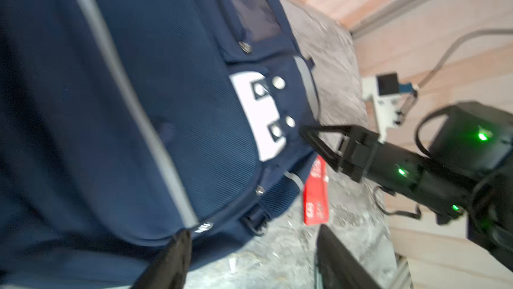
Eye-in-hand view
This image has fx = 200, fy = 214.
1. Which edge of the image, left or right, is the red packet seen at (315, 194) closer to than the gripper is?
right
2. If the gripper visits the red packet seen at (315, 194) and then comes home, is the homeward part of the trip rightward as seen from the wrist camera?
no
